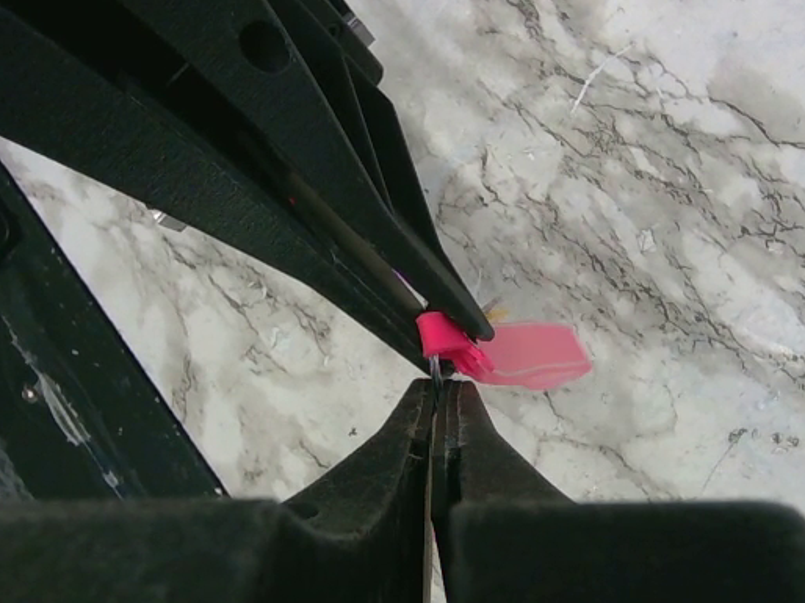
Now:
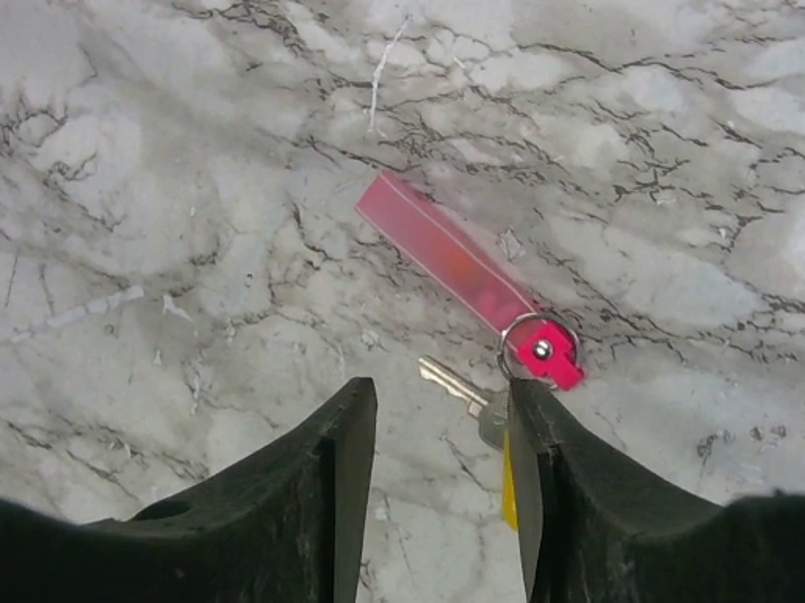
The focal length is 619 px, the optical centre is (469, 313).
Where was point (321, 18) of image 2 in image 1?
[563, 16]
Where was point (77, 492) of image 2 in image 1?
[205, 311]
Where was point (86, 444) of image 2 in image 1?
[229, 275]
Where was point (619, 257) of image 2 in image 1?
[725, 278]
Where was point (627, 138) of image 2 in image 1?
[764, 195]
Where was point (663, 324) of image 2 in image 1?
[739, 338]
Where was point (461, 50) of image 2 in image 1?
[664, 84]
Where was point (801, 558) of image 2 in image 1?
on the gripper
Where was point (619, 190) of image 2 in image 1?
[744, 230]
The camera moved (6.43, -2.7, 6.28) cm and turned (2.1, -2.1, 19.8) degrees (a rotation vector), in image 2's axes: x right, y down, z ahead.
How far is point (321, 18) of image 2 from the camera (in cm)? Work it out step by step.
In image 1: (563, 16)
Lens distortion: small
Without the rotation = (563, 16) rotated by (-2.1, 2.1, -19.8) degrees = (483, 24)
Parallax in x = 483 - 321 = 162 px
Pixels from centre = 483 - 469 = 14 px
Depth = (focal length * move right - pixels from centre * move ahead) / parallax = (619 * 6.43 - 14 * 6.28) / 162 = (3980.17 - 87.92) / 162 = 3892.25 / 162 = 24.0 cm
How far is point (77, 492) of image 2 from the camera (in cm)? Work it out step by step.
In image 1: (205, 311)
Lens distortion: small
Without the rotation = (205, 311) rotated by (-2.1, 2.1, -19.8) degrees = (249, 418)
Parallax in x = 249 - 77 = 172 px
Pixels from centre = 249 - 469 = -220 px
Depth = (focal length * move right - pixels from centre * move ahead) / parallax = (619 * 6.43 - (-220) * 6.28) / 172 = (3980.17 - (-1381.6)) / 172 = 5361.77 / 172 = 31.2 cm
